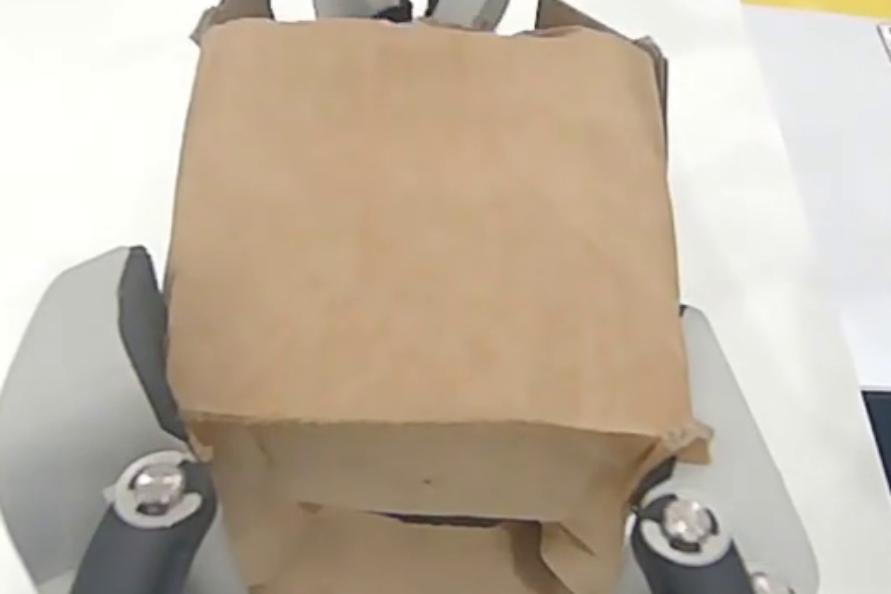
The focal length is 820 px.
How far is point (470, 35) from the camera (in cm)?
13.2
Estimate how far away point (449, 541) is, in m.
0.133
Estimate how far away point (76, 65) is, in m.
0.526
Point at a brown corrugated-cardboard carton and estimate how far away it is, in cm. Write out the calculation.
Pixel: (424, 250)
Endpoints: (169, 285), (676, 307)
Apparent span = √((676 - 169)² + (307 - 285)²) = 507 px
Physical span ≈ 6.5 cm
Distance from the camera = focal length × physical span / apparent span = 820 × 6.5 / 507 = 10.5 cm
